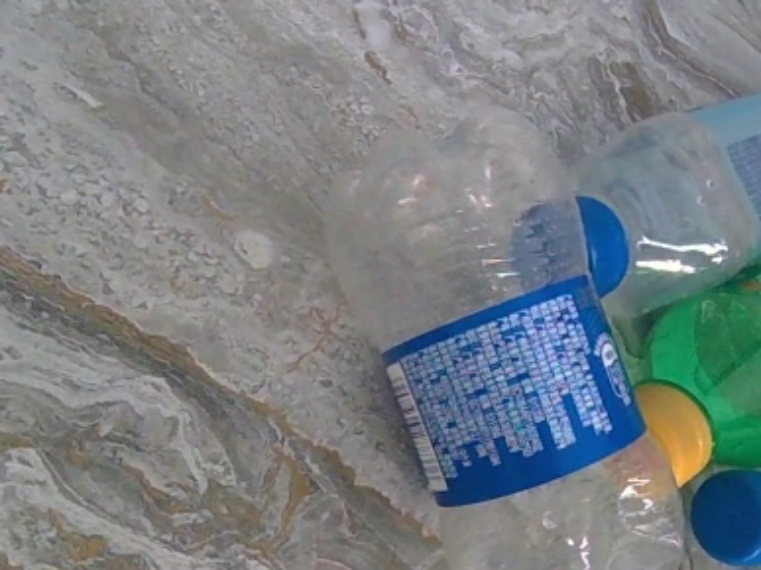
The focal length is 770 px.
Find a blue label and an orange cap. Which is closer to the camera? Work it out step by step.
Blue label: pixel (514, 396), depth ≈ 17.2 cm
Orange cap: pixel (677, 419), depth ≈ 21.5 cm
Depths: 17.2 < 21.5
Answer: blue label
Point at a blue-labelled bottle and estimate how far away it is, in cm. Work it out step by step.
Pixel: (453, 236)
Edges: (423, 467), (631, 396)
Apparent size = √((631 - 423)² + (467 - 396)²) = 220 px
Real size ≈ 5.3 cm
Distance = focal length × real size / apparent size = 770 × 5.3 / 220 = 18.6 cm
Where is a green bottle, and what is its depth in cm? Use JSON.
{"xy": [750, 360], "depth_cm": 23.3}
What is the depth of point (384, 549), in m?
0.20
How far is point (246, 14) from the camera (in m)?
0.22
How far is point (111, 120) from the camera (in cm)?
18.7
